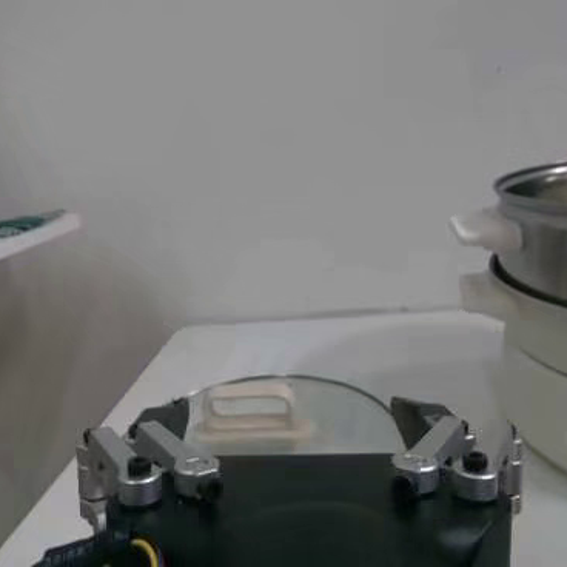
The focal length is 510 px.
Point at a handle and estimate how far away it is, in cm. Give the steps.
Position in the image: (481, 228)
Edges: (452, 230), (521, 230)
Apparent size = 521 - 452 = 69 px
Real size: about 5.2 cm
Depth = focal length * real size / apparent size = 510 * 5.2 / 69 = 38.4 cm
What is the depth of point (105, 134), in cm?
75.5
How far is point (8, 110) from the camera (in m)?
0.767
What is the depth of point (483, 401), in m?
0.517
